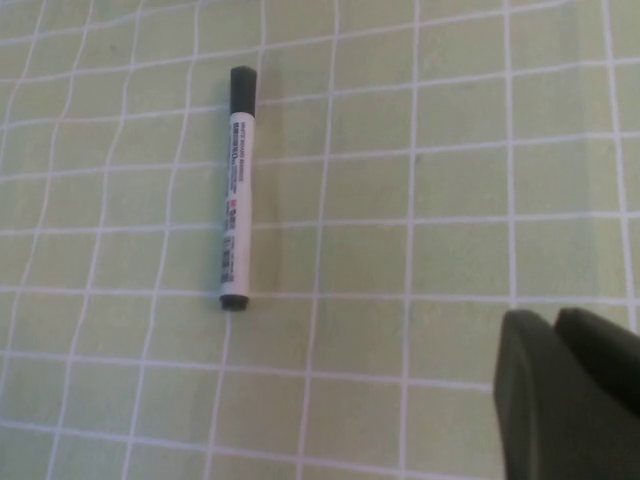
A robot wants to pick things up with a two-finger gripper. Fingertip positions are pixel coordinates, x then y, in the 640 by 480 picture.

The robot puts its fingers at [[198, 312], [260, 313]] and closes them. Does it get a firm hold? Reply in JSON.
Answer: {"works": false, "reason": "slips"}

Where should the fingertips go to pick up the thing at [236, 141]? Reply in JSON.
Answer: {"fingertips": [[216, 188], [272, 179]]}

